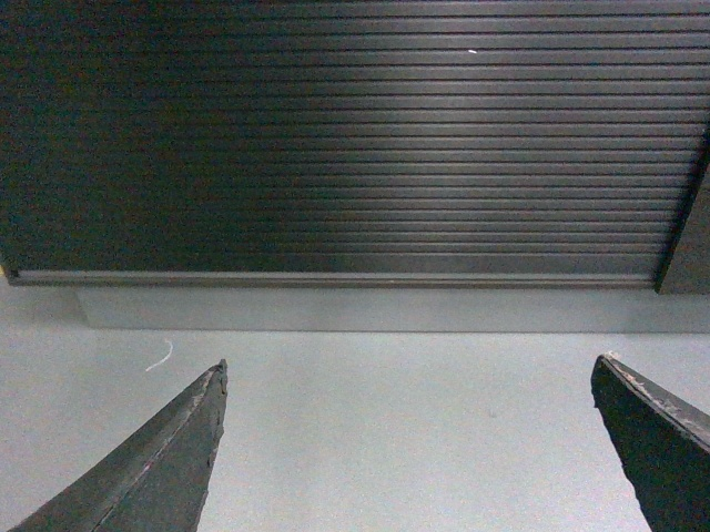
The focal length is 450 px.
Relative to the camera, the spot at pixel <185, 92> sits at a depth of 0.723 metres.
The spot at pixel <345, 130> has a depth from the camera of 0.748 metres.
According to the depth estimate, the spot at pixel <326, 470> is 0.718 metres from the camera.
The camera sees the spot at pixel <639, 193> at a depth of 0.781 metres.
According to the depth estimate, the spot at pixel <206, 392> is 0.088 metres from the camera.
